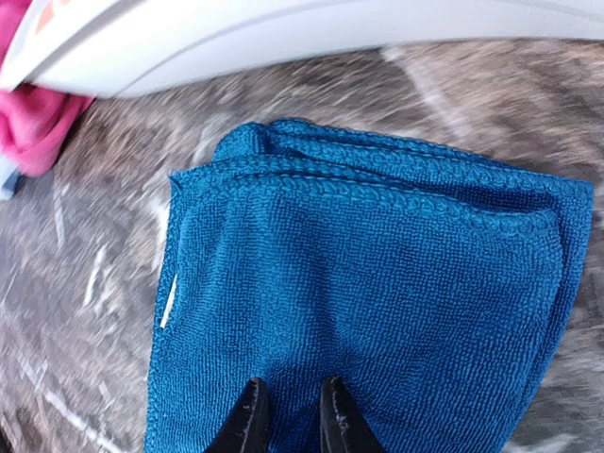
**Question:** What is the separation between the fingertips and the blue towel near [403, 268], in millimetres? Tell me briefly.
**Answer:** Right now, the blue towel near [403, 268] is 51 millimetres from the gripper tips.

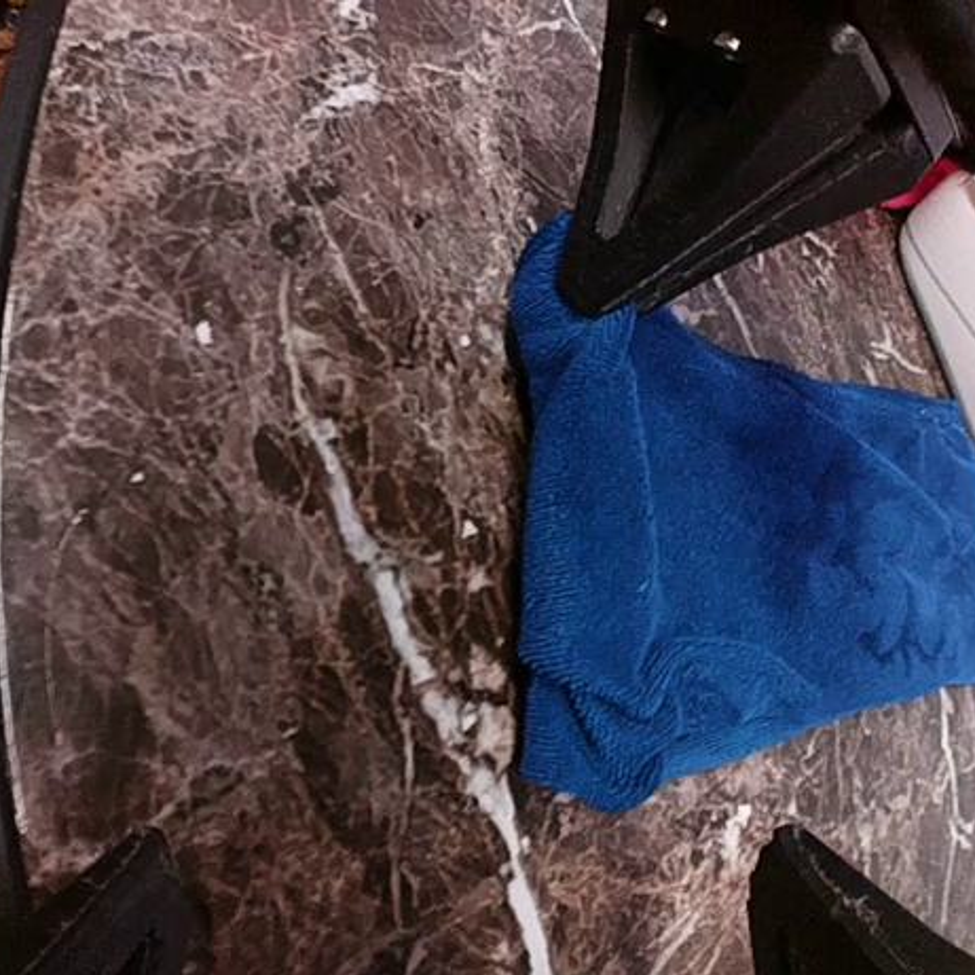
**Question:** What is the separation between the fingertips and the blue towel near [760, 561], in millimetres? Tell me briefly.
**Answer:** Right now, the blue towel near [760, 561] is 132 millimetres from the gripper tips.

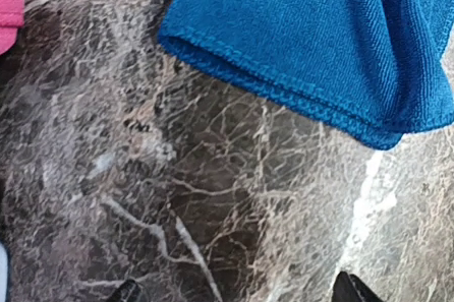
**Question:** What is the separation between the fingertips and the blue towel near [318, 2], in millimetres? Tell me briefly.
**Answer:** Right now, the blue towel near [318, 2] is 122 millimetres from the gripper tips.

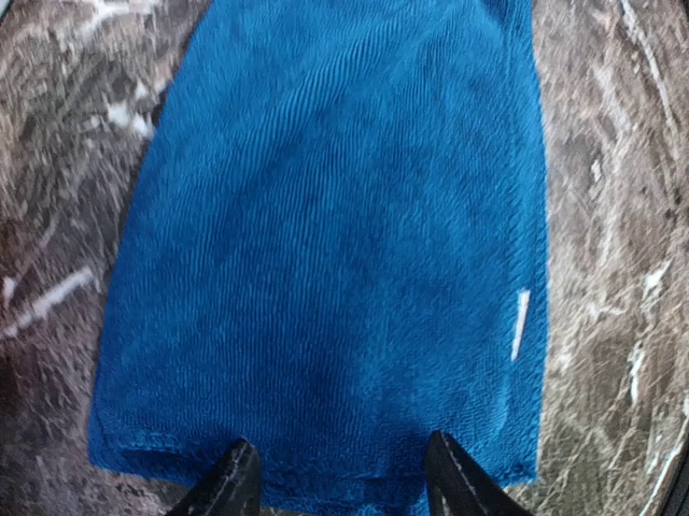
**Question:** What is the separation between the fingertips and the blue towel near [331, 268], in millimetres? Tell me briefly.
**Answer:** Right now, the blue towel near [331, 268] is 55 millimetres from the gripper tips.

